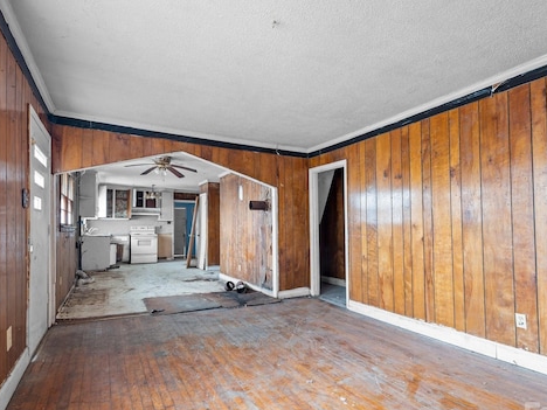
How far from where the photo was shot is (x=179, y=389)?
2.09 m

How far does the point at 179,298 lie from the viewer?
4.81 metres

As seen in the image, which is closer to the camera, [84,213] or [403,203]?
[403,203]

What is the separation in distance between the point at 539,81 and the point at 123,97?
3610mm

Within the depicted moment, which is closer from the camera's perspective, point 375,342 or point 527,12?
point 527,12

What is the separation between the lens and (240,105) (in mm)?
3385

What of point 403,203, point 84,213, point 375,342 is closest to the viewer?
point 375,342

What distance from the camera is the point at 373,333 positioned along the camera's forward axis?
325 cm

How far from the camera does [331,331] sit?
3.32 meters

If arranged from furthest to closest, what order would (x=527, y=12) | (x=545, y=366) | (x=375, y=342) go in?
(x=375, y=342) > (x=545, y=366) > (x=527, y=12)

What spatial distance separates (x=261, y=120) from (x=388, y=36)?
6.36 ft

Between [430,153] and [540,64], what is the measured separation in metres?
1.06

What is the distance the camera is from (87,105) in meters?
3.33

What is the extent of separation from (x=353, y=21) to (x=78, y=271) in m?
7.04

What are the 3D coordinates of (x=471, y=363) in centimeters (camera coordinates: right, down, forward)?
(162, 130, 249)

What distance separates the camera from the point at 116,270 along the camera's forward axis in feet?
26.1

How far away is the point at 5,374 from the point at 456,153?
12.9ft

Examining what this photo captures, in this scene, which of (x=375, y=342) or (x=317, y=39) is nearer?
(x=317, y=39)

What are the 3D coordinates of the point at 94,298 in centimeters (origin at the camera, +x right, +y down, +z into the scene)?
(-283, 149, 482)

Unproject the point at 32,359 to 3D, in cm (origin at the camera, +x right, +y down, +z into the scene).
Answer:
(-201, 129, 251)

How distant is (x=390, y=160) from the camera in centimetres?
372

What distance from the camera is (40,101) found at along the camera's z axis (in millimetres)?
2947

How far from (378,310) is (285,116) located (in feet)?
8.53
